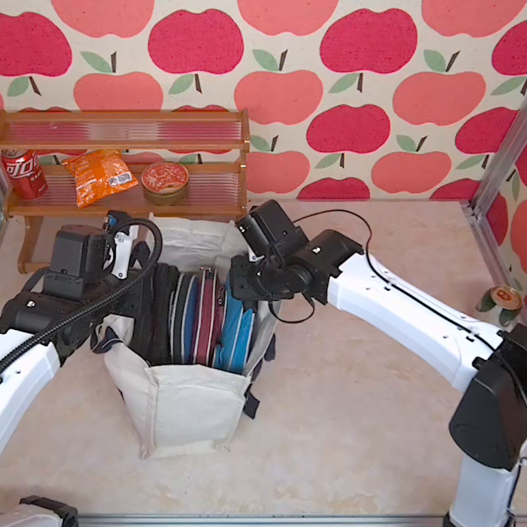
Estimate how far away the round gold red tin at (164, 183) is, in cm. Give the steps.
True size ≈ 10.0 cm
Endpoints: (139, 183), (189, 183)
Size in pixels = 189 - 139 = 50 px
Focal length ≈ 500 px
Distance = focal length · true size / size in pixels = 500 · 10.0 / 50 = 100.0 cm
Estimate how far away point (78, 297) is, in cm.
58.8
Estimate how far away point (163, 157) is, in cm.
118.5
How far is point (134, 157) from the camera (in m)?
1.175
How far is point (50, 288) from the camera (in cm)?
59.3
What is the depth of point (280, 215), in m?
0.658
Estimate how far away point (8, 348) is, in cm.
50.7
